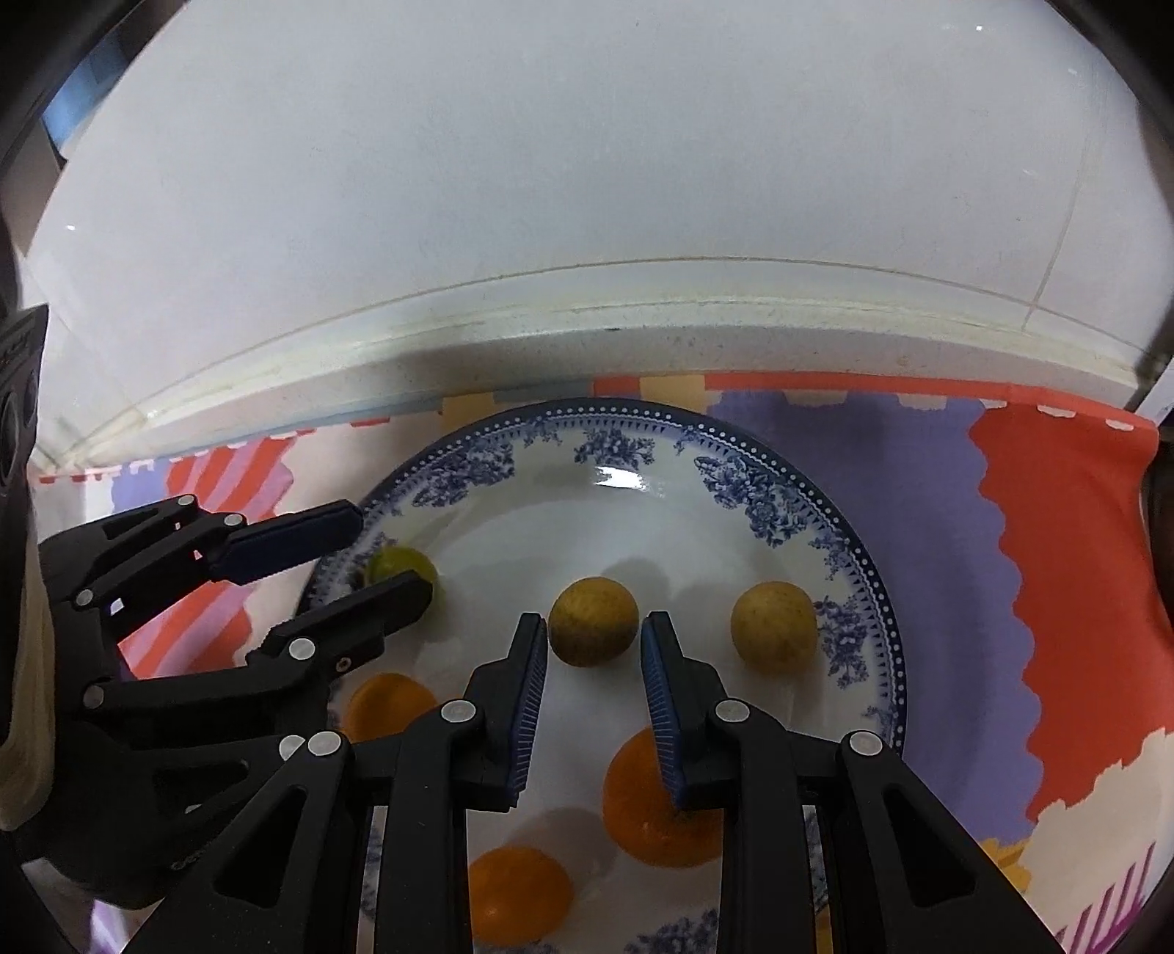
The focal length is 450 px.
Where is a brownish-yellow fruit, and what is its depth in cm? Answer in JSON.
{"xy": [593, 621], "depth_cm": 12.0}
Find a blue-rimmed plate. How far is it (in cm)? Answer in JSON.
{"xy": [666, 501], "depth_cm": 16.0}
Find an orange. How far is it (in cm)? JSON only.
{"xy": [642, 820], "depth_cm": 9.0}
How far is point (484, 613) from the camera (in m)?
0.153
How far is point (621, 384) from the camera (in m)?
0.178
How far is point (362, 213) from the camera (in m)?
0.128
